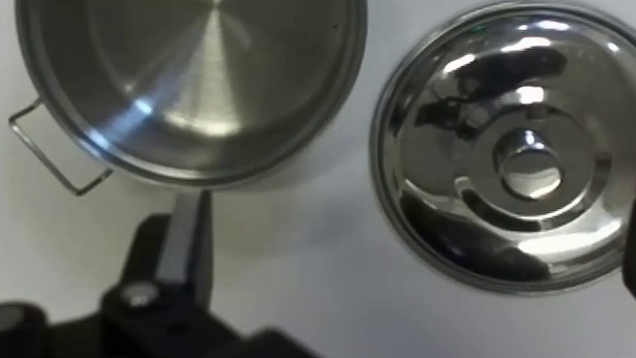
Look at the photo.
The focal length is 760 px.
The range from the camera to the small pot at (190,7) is 0.241 m.
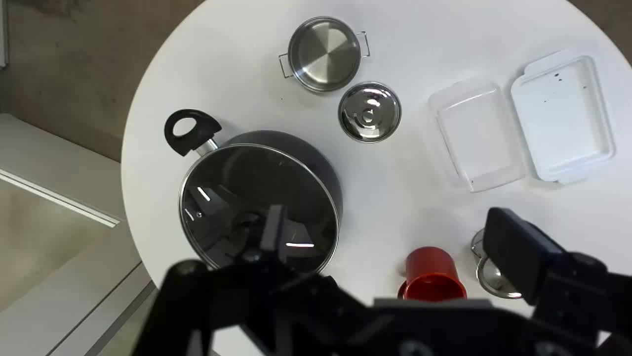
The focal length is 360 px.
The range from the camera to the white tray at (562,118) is 0.492 m.
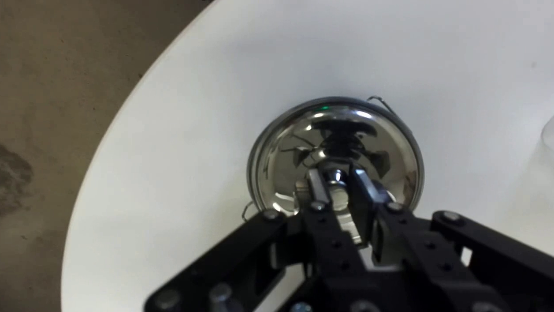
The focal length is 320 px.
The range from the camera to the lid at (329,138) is 0.179 m.
